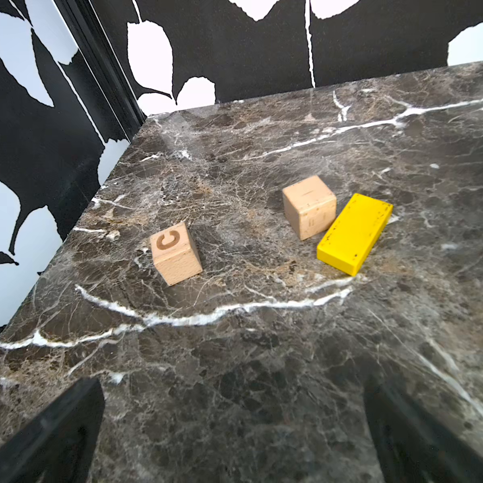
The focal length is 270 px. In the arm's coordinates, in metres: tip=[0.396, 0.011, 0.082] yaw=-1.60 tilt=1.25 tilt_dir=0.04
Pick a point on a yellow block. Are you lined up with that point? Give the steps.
Yellow block: at (344, 247)
Going straight down, the gripper lands at: (260, 430)
Error right in the image ≈ 0.066 m
Error up in the image ≈ 0.090 m
Image right, in the arm's axes = (cos(yaw), sin(yaw)) = (cos(-1.60), sin(-1.60)) = (-0.029, -1.000)
Image up, in the arm's axes = (-sin(yaw), cos(yaw)) = (1.000, -0.029)
Move = error right * image right + error up * image up = 0.066 * (-0.029, -1.000) + 0.090 * (1.000, -0.029) = (0.088, -0.069) m
New position = tip + move = (0.396, 0.011) + (0.088, -0.069) = (0.484, -0.058) m
Length of the move = sqrt(0.088^2 + (-0.069)^2) = 0.112 m
Lined up (within 0.02 m)? 0.112 >= 0.02, so no
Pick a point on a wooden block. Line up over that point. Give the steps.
Wooden block: at (175, 254)
Going straight down, the gripper lands at: (260, 430)
Error right in the image ≈ -0.050 m
Error up in the image ≈ 0.097 m
Image right, in the arm's axes = (cos(yaw), sin(yaw)) = (cos(-1.60), sin(-1.60)) = (-0.029, -1.000)
Image up, in the arm's axes = (-sin(yaw), cos(yaw)) = (1.000, -0.029)
Move = error right * image right + error up * image up = -0.050 * (-0.029, -1.000) + 0.097 * (1.000, -0.029) = (0.098, 0.047) m
New position = tip + move = (0.396, 0.011) + (0.098, 0.047) = (0.494, 0.058) m
Length of the move = sqrt(0.098^2 + 0.047^2) = 0.109 m
Lined up before moving (within 0.02 m)? 0.109 >= 0.02, so no
